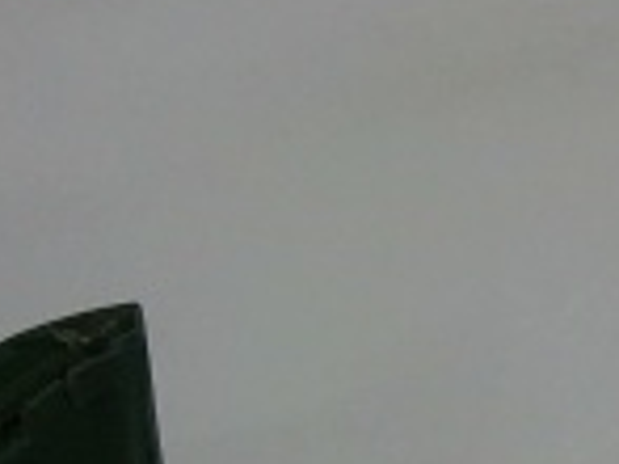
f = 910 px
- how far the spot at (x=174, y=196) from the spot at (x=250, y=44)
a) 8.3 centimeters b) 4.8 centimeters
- a) 8.3 centimeters
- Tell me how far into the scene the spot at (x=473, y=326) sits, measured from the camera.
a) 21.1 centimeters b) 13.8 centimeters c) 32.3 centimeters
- a) 21.1 centimeters
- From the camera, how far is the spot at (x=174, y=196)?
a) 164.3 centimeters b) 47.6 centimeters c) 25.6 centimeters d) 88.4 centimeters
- c) 25.6 centimeters
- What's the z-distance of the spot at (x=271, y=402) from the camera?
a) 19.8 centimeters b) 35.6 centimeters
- a) 19.8 centimeters
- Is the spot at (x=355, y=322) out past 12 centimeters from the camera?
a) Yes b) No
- a) Yes
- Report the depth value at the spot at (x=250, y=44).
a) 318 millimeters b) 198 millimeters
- a) 318 millimeters
